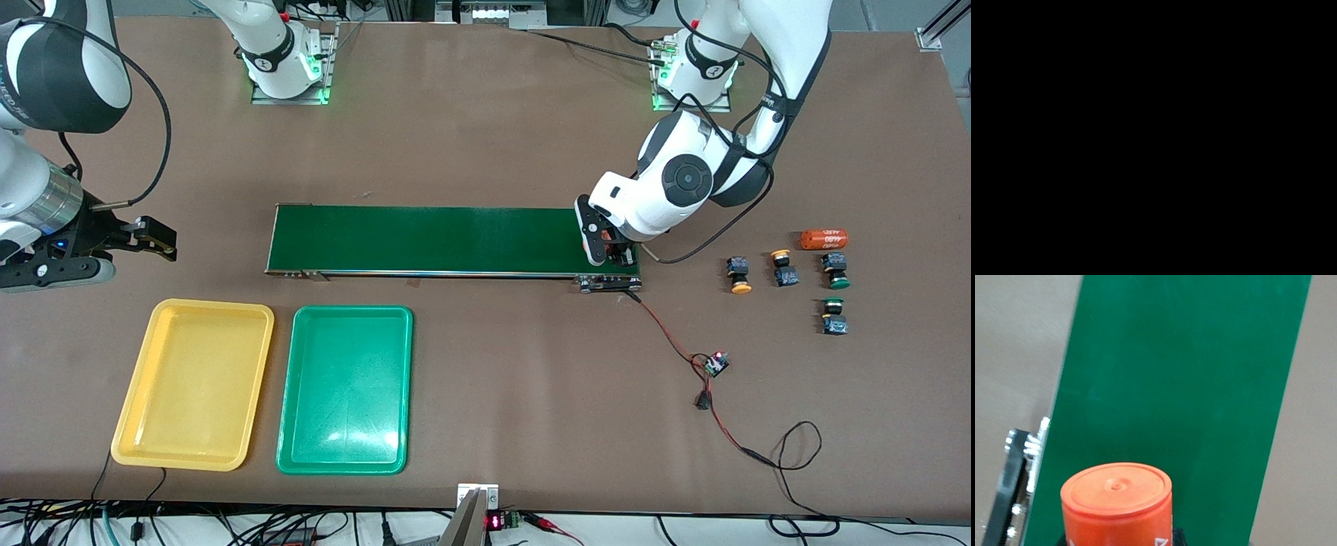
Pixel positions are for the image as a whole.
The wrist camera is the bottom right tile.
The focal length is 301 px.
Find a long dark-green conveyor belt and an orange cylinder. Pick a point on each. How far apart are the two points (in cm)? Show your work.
Long dark-green conveyor belt: at (1187, 357), depth ≈ 19.7 cm
Orange cylinder: at (1116, 528), depth ≈ 11.0 cm
Difference in the image plane ≈ 9.2 cm
Depth difference = 19.7 - 11.0 = 8.7 cm
Total distance = sqrt(difference in the image plane^2 + depth difference^2) = sqrt(9.2^2 + 8.7^2) = 12.7 cm
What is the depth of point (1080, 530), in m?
0.113
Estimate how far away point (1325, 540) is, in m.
0.302
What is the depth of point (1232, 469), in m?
0.205
